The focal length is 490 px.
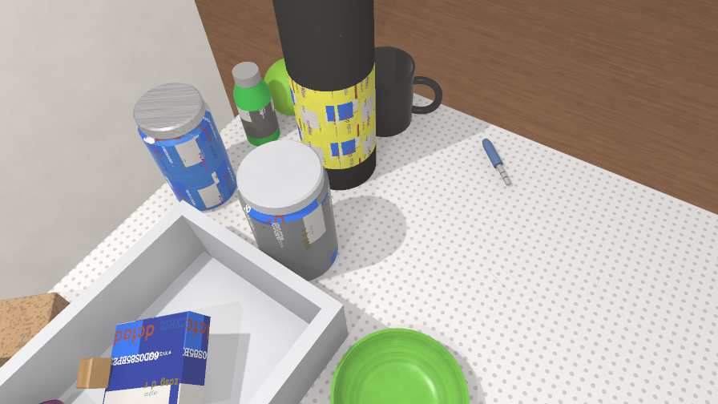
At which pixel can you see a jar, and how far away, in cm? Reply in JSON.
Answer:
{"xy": [186, 144], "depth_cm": 48.1}

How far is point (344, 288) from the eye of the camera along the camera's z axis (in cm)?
51.0

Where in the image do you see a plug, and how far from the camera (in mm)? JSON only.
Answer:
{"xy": [495, 159], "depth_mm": 588}

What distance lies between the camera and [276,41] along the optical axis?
199.1 centimetres

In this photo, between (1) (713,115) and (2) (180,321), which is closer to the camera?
(2) (180,321)

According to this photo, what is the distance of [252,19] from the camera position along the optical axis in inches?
82.01

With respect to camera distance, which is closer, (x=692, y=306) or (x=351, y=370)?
(x=351, y=370)

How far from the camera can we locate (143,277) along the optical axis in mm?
476

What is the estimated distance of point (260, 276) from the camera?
18.47 inches

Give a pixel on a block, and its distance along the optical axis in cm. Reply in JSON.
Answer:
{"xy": [94, 373], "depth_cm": 41.2}

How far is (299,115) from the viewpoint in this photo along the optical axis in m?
0.51

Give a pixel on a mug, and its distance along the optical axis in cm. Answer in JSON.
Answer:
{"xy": [400, 94], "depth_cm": 57.7}

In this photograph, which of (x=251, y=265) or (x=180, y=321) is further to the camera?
(x=251, y=265)

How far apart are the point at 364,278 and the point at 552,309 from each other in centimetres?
19.1

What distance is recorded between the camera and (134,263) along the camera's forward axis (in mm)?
455

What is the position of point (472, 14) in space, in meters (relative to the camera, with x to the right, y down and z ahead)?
(0.473, -0.780, 2.042)

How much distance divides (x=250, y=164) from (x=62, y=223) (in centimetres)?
54.0

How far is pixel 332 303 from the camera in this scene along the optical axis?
0.42 metres

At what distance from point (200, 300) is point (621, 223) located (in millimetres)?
462

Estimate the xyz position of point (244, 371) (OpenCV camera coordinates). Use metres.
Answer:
(-0.108, 0.160, 0.462)

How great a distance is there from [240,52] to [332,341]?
1739 mm
